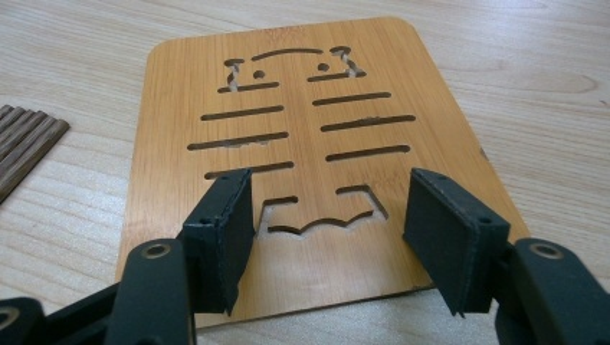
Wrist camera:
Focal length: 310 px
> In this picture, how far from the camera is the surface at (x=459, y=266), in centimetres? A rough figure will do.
Somewhere near 7 centimetres.
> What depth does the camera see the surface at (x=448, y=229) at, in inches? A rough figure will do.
About 3 inches.
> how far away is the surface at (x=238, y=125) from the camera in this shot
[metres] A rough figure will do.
Approximately 0.14 metres.
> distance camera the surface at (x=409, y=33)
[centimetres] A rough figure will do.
17 centimetres from the camera.
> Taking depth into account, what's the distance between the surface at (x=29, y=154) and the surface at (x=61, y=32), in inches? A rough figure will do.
The distance is about 4 inches.
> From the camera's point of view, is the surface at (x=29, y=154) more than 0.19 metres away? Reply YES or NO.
NO
